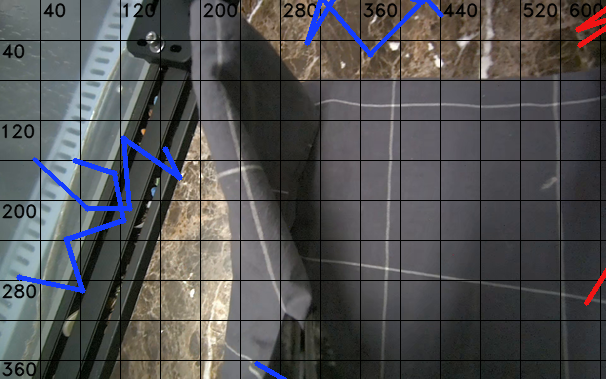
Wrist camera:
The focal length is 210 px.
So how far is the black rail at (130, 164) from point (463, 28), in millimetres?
276 millimetres

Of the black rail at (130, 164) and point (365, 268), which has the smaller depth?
Point (365, 268)

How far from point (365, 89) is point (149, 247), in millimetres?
195 millimetres

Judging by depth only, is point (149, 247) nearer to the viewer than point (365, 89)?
No

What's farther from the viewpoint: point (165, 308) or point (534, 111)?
Point (165, 308)

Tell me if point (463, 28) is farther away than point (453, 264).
Yes

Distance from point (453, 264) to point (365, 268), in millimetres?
46 millimetres

